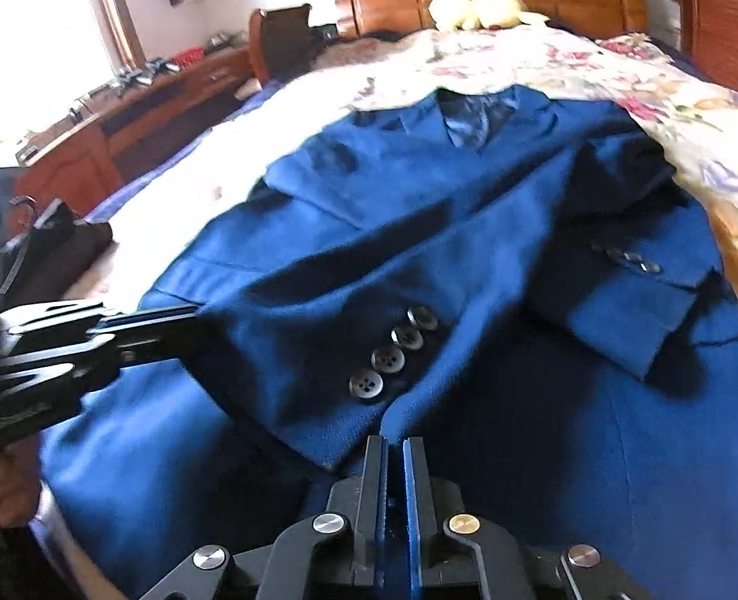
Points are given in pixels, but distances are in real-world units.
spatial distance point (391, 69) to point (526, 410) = 102.7 centimetres.
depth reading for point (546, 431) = 13.0 centimetres.
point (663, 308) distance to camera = 15.0 centimetres.
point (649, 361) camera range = 12.6 centimetres.
